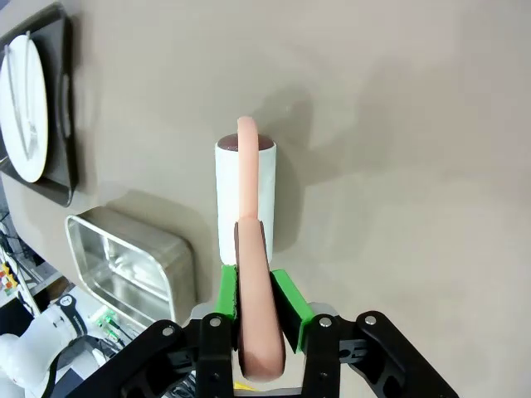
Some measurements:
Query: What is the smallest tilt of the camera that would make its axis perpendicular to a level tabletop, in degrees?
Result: 33
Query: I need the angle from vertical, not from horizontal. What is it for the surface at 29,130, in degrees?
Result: 88
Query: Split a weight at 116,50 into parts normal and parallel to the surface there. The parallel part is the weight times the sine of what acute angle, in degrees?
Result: 0
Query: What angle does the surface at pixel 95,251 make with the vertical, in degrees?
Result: 6
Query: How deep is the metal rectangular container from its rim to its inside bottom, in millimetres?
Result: 56
